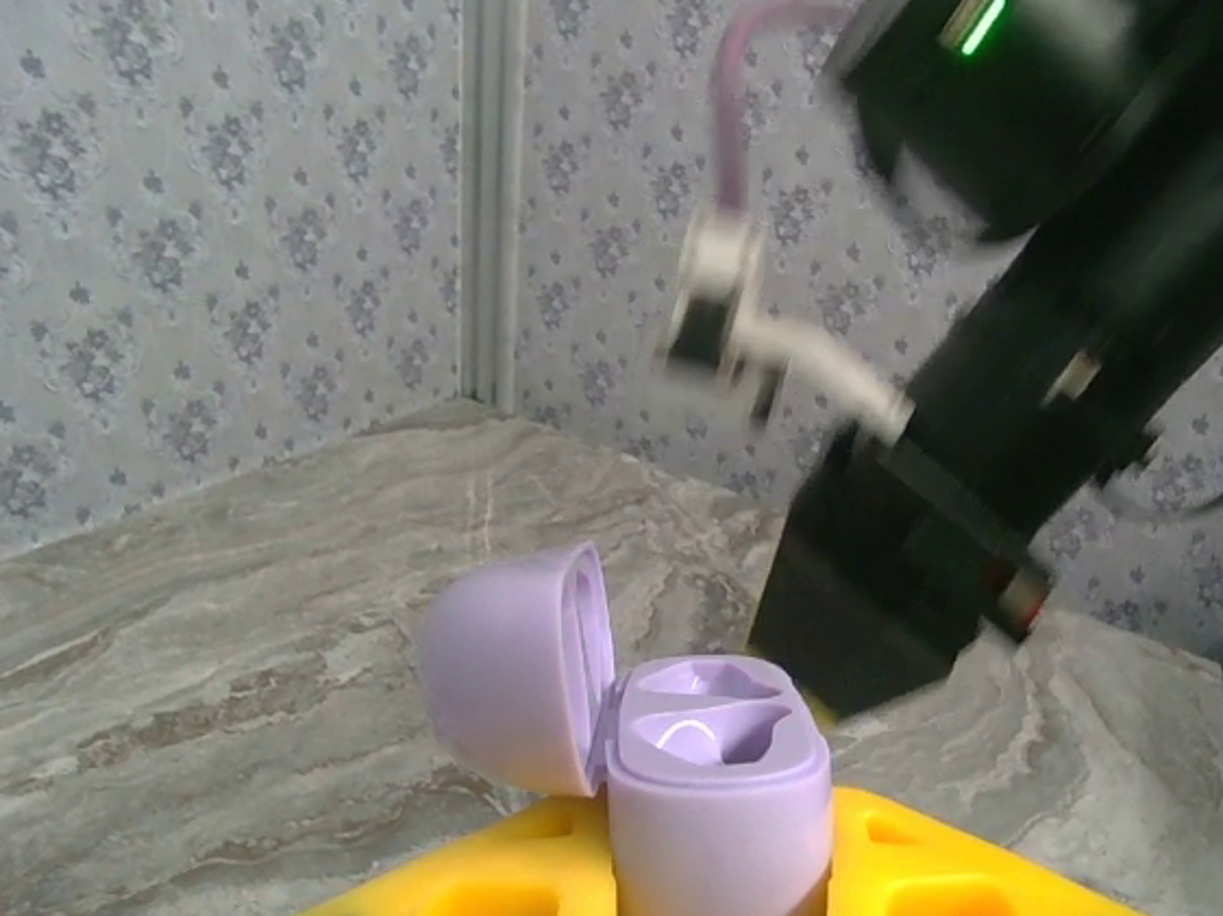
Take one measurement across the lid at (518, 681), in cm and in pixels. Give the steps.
Real size ≈ 2.1 cm
Edge pixels: (503, 562), (533, 791)
Size in pixels = √((533 - 503)² + (791 - 562)²) = 231 px
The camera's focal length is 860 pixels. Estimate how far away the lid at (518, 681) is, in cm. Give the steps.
Distance = focal length · real size / size in pixels = 860 · 2.1 / 231 = 7.8 cm
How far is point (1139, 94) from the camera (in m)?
0.179
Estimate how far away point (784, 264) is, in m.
0.749
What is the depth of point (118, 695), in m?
0.437
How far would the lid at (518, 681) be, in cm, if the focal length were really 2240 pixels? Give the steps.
Distance = focal length · real size / size in pixels = 2240 · 2.1 / 231 = 20.4 cm
